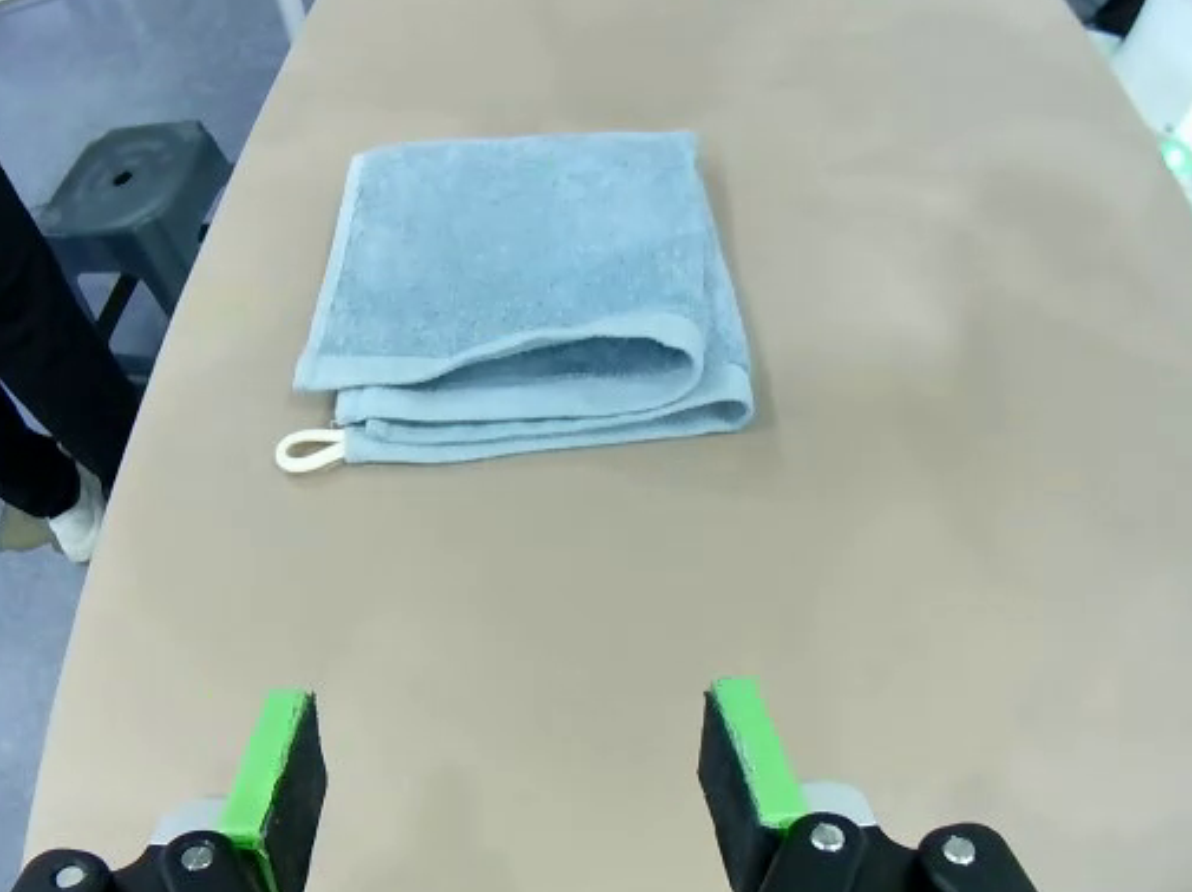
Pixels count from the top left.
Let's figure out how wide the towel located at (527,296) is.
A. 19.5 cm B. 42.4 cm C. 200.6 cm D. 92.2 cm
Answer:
A.
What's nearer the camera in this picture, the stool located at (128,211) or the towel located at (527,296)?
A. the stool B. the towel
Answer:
B.
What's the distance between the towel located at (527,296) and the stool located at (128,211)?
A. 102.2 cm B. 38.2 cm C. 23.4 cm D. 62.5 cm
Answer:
A.
